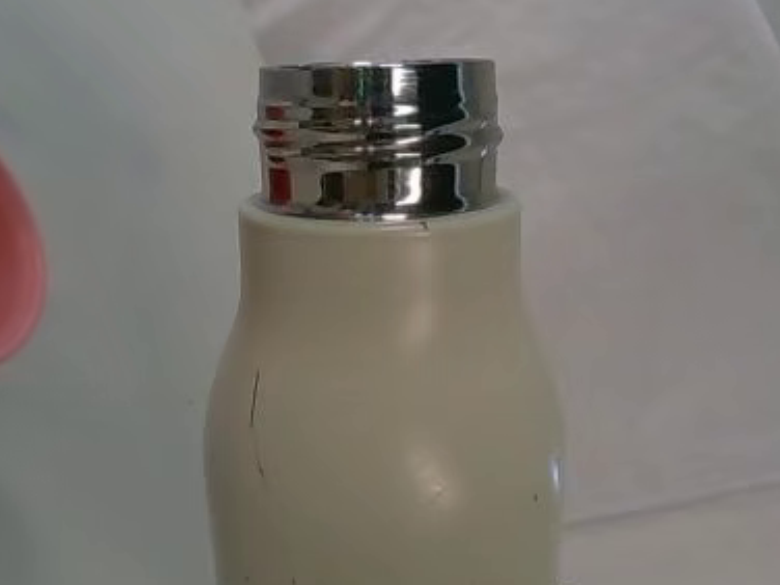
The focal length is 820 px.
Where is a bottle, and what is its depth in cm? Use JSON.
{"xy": [382, 422], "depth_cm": 12.9}
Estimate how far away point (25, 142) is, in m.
0.332
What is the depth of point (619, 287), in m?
0.547
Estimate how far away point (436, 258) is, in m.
0.125
